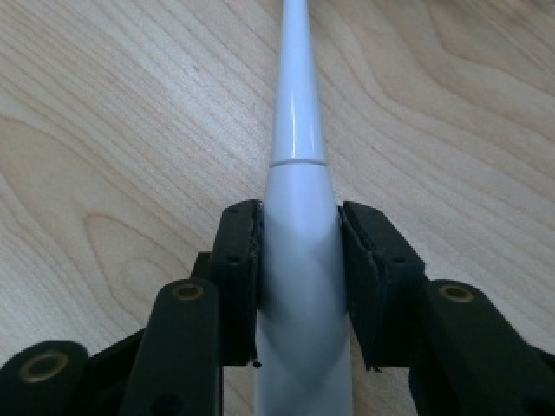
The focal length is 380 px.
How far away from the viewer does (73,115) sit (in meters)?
0.12

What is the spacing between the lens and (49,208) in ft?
0.39

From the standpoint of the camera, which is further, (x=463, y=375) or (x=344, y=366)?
(x=344, y=366)

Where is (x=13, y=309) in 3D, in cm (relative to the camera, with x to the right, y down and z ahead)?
(-8.2, 3.1, 11.4)

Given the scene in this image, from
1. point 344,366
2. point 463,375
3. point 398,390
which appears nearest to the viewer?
point 463,375

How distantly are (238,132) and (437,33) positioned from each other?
7.3cm

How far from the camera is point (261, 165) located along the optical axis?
119 mm

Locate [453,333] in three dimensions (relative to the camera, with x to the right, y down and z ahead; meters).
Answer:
(0.027, 0.020, 0.059)

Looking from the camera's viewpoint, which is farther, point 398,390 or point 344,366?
point 398,390

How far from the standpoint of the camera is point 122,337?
0.11m

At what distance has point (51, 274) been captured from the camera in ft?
0.38

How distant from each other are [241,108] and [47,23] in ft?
0.25

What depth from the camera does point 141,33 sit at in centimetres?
12.6

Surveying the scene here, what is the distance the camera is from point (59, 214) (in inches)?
4.64

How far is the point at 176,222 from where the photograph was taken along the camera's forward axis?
0.382 feet

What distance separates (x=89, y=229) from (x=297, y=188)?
7.1 cm

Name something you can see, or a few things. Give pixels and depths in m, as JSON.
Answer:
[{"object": "white toothbrush", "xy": [295, 174], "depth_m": 0.089}]

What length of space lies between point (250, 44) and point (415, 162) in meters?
0.07
